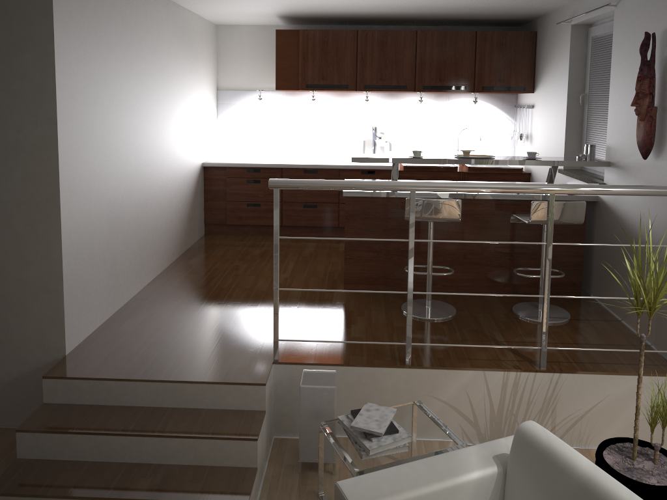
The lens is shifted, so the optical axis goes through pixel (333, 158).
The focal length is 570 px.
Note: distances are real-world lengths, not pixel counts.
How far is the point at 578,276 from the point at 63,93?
3841mm

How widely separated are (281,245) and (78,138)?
2830 millimetres

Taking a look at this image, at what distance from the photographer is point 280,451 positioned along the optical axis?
3160mm

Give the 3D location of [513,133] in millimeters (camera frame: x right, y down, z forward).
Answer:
(2060, -293, 6524)

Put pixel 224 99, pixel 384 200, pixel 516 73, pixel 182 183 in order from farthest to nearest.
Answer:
pixel 224 99
pixel 516 73
pixel 182 183
pixel 384 200

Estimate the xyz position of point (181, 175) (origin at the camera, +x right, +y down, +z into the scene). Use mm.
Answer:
(-1444, 158, 5414)

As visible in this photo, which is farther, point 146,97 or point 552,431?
point 146,97

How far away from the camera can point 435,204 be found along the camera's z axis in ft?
12.4

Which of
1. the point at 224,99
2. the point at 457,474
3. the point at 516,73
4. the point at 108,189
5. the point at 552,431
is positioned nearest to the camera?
the point at 457,474

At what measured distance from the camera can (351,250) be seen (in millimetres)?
4472

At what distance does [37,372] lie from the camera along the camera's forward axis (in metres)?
3.32

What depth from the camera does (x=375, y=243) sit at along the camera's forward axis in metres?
4.46

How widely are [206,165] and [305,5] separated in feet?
6.75

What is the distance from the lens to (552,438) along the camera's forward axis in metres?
2.05

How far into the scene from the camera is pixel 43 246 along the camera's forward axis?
324 cm

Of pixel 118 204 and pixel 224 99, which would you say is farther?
pixel 224 99

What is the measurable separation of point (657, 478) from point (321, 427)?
4.88 feet

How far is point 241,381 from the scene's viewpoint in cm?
302

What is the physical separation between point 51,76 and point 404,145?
429cm

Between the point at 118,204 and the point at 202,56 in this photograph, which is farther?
the point at 202,56

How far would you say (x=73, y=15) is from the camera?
3.33 meters

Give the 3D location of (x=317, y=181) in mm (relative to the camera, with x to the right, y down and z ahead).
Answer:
(-88, 124, 3146)

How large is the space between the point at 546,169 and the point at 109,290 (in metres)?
4.02
